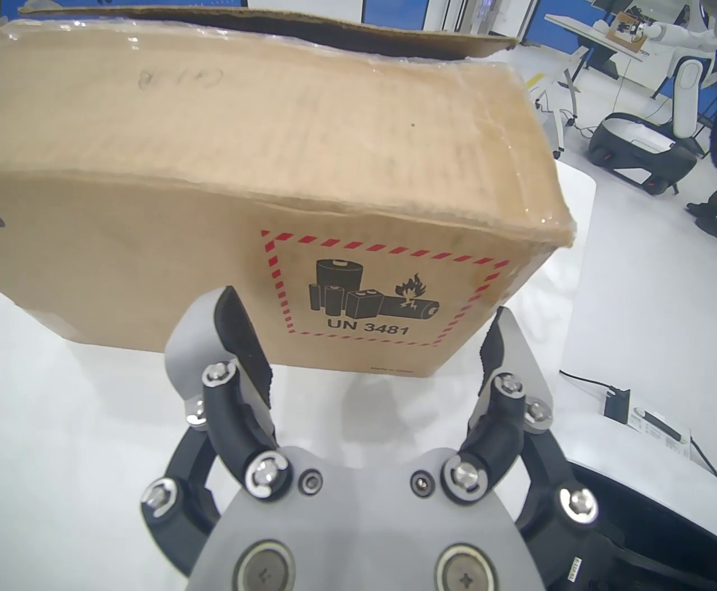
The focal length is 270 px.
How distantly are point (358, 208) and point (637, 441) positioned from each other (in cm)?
71.1

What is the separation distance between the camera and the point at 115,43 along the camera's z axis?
0.117 meters

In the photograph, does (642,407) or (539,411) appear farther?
(642,407)

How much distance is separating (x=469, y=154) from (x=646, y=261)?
2031mm

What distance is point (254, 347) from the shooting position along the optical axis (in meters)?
0.107

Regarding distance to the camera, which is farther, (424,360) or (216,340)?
(424,360)

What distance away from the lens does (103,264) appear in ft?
0.400

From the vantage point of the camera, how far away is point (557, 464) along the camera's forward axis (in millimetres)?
71

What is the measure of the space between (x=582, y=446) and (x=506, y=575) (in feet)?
1.909

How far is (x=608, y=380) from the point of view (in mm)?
992

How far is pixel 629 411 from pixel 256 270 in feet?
3.779

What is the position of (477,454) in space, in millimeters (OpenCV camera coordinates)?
(28, 40, 65)

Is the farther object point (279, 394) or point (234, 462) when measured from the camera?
point (279, 394)

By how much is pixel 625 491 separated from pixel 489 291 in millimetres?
564

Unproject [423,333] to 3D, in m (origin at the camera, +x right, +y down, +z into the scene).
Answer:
(0.035, 0.022, 0.157)

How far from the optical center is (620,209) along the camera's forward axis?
5.478 feet

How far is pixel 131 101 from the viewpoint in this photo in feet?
0.323

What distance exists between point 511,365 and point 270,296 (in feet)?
0.363

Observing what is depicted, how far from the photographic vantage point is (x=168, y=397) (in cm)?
18.9

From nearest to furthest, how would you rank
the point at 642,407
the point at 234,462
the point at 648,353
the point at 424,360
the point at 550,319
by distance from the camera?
the point at 234,462
the point at 424,360
the point at 550,319
the point at 642,407
the point at 648,353

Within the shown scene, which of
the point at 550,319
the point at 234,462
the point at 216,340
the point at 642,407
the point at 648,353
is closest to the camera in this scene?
the point at 234,462

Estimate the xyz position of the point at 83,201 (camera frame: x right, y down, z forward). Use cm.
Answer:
(-10.5, -3.5, 9.3)

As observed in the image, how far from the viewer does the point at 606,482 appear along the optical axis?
406mm
